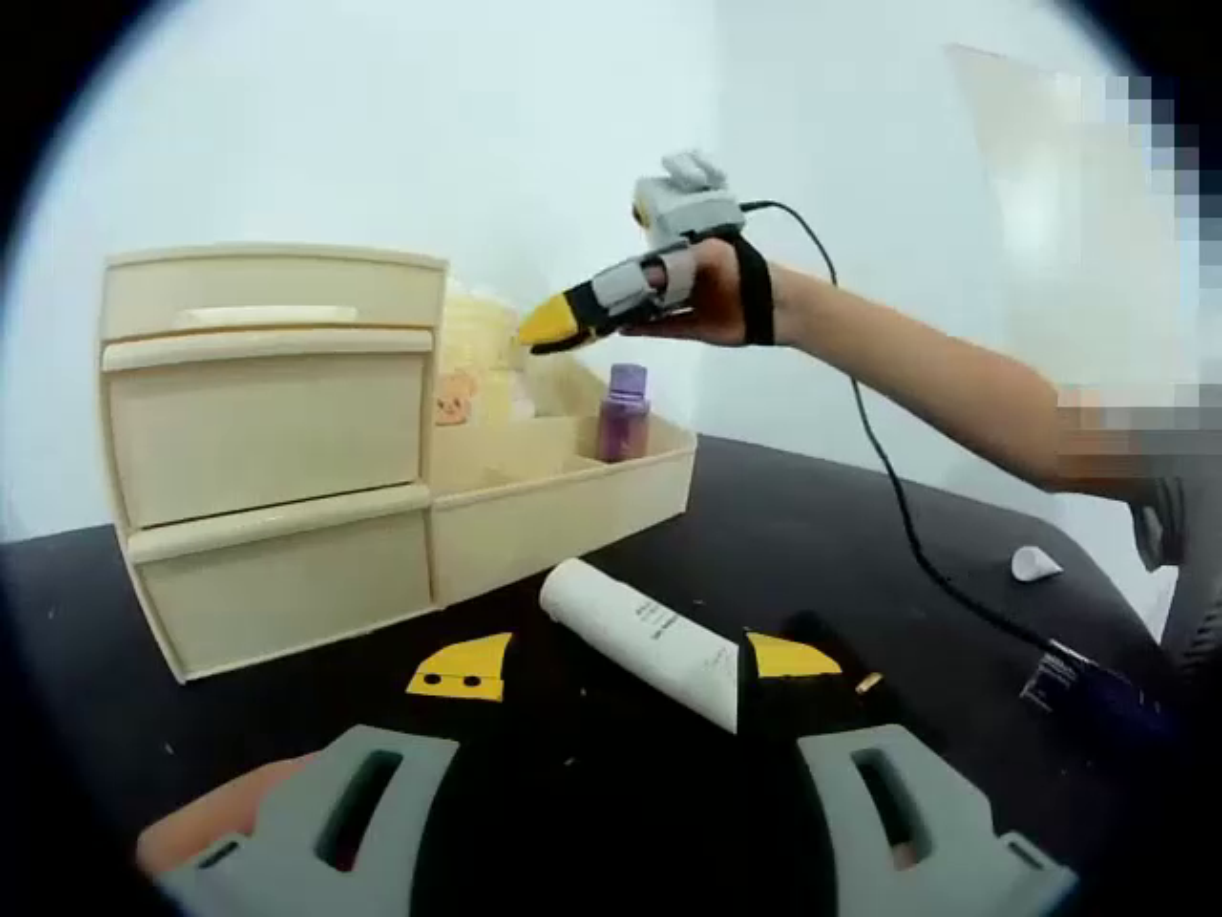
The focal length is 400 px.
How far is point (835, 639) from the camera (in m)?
0.160
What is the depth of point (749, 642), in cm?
9.4
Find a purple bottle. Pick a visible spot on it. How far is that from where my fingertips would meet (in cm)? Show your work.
Where the fingertips would meet: at (609, 615), depth: about 12.4 cm
Purple bottle: at (625, 409), depth: about 28.7 cm
Forward = object depth - fingertip depth = 28.7 - 12.4 = 16.3 cm
Right of the fingertips: about 0.8 cm
Down from the fingertips: about -8.6 cm
Distance = sqrt(forward^2 + right^2 + down^2) = sqrt(16.3^2 + 0.8^2 + (-8.6)^2) = 18.4 cm
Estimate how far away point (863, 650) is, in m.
0.148
